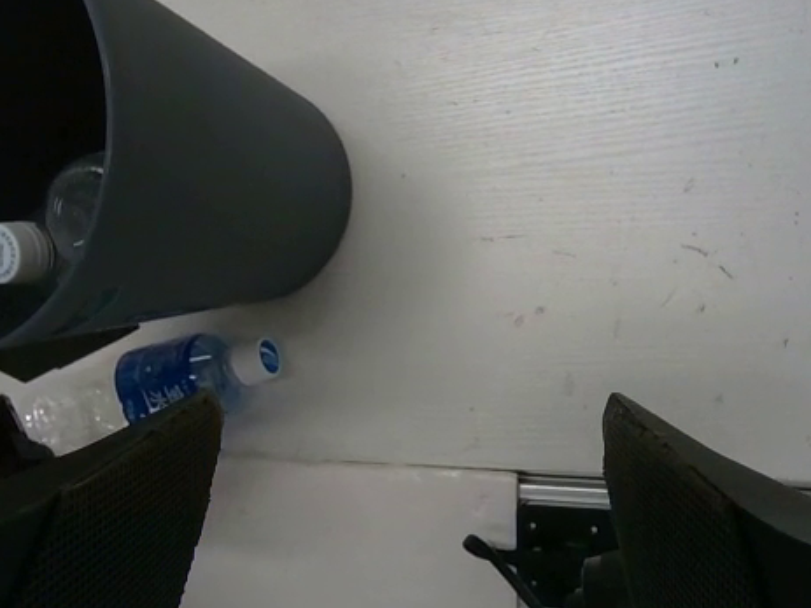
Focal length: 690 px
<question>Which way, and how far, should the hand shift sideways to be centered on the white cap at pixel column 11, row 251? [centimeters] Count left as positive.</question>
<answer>+19.8</answer>
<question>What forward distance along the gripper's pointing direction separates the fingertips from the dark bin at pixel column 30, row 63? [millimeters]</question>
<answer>273</answer>
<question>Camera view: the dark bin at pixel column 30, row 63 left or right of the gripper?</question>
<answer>left</answer>
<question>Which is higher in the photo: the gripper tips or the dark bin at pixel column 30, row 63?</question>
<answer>the dark bin at pixel column 30, row 63</answer>
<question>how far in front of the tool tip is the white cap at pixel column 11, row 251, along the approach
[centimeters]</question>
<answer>15.2</answer>
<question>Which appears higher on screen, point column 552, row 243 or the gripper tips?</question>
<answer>point column 552, row 243</answer>
